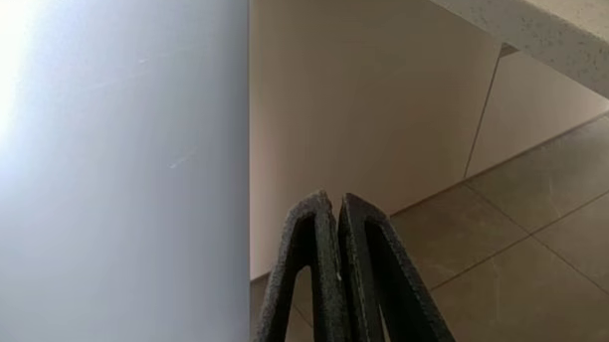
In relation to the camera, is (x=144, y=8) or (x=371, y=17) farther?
(x=371, y=17)

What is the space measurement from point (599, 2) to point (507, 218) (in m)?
1.141

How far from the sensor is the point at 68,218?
0.824 meters

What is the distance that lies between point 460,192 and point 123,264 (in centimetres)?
103.1

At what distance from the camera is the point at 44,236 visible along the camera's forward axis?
0.816 metres

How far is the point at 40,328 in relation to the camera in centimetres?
89.3

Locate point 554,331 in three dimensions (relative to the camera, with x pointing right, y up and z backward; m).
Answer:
(0.536, -0.347, -1.381)

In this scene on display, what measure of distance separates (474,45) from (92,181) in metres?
0.839

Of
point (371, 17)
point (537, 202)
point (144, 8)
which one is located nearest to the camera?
point (144, 8)

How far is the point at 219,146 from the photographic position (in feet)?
3.046

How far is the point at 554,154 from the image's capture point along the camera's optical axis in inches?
73.91

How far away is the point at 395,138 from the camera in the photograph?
4.411 ft

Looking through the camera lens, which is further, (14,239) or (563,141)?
(563,141)

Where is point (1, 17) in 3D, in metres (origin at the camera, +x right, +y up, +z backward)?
(-0.306, 0.154, -0.650)

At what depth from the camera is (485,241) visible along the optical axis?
157.7 centimetres

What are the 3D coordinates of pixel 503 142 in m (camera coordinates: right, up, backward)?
(0.486, 0.068, -1.627)

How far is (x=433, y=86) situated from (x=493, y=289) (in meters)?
0.486

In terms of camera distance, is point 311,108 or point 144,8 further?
point 311,108

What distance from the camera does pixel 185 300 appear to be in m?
1.061

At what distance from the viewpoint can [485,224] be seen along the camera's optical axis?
162.7cm

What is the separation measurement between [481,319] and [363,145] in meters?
0.466

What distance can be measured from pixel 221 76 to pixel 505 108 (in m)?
0.899

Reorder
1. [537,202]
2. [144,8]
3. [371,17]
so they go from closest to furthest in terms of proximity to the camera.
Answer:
[144,8] < [371,17] < [537,202]
